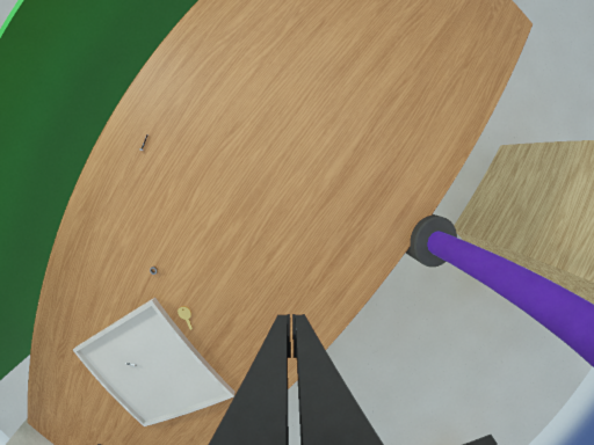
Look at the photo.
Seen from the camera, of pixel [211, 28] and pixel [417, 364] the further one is pixel [417, 364].
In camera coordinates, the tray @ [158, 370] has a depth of 0.469 metres.
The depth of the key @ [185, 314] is 0.451 metres.
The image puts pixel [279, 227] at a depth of 0.440 metres.
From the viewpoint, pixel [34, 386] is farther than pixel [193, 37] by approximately 0.092 metres.
